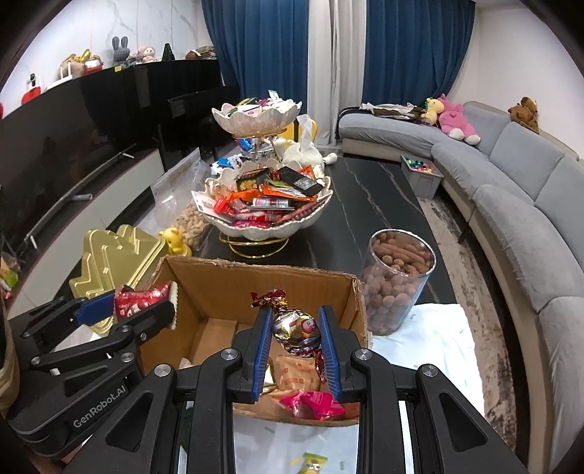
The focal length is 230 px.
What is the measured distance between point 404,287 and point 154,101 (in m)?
2.002

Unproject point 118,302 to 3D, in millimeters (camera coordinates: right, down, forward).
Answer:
(-135, 39, 129)

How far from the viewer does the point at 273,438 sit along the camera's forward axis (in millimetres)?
218

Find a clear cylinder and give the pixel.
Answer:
(398, 288)

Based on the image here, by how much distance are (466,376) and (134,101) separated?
2.099 m

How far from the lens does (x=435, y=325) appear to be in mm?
324

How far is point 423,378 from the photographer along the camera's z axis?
0.187ft

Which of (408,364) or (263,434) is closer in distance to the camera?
(263,434)

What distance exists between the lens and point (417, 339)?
31.3 cm

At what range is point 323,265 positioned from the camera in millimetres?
447

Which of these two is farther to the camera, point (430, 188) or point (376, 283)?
point (430, 188)

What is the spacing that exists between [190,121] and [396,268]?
6.024 feet

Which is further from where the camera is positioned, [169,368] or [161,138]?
[161,138]

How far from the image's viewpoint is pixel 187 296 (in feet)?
0.984

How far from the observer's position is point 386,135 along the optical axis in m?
1.435

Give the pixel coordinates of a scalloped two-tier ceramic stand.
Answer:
(269,226)

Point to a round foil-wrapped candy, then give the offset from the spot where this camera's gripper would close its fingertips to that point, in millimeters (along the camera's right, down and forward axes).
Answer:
(295, 328), offset (-1, 3, -20)

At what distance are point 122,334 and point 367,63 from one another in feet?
8.664

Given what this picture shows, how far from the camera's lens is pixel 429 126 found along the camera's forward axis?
1.591m

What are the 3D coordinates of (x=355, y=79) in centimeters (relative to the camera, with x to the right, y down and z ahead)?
(63.3, -180.1, 179.9)
